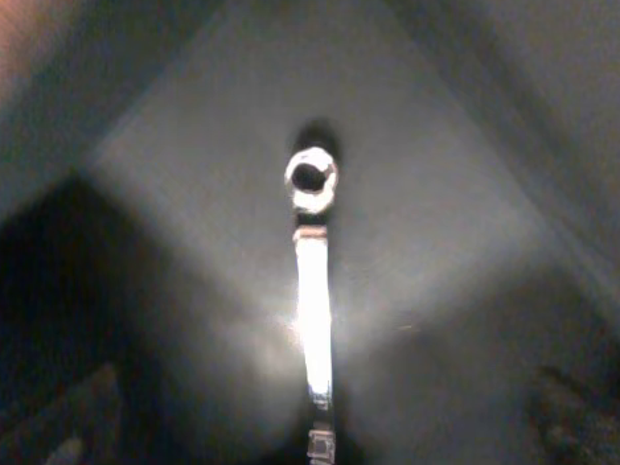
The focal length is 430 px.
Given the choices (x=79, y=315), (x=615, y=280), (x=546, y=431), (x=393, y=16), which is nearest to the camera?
(x=546, y=431)

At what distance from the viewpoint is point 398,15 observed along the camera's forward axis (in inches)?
5.39

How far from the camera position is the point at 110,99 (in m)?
0.144

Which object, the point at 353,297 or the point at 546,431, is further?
the point at 353,297

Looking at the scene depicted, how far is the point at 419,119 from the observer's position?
14.9 cm

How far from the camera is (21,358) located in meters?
0.163

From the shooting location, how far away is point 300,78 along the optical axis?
15.0 centimetres

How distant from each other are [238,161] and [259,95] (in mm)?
26

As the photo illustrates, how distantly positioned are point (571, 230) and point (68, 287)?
0.210m

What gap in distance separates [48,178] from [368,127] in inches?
4.72

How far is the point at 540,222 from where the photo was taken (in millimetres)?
157

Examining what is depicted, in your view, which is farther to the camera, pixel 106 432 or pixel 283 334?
pixel 283 334

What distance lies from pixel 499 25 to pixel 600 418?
4.63 inches

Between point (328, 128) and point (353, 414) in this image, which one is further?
point (353, 414)

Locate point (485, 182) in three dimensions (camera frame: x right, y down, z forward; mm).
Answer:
(64, -18, 155)

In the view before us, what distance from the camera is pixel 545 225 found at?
0.158m

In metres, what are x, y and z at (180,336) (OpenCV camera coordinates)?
(-0.060, 0.049, 0.203)

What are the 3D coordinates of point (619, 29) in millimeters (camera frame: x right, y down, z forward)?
(97, -64, 130)

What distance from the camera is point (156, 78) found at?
0.514 ft

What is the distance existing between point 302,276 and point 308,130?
0.186 feet

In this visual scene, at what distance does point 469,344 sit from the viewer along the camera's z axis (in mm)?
183

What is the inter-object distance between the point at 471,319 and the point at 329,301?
60mm

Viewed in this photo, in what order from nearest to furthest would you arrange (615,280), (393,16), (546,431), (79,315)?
(546,431) < (393,16) < (615,280) < (79,315)
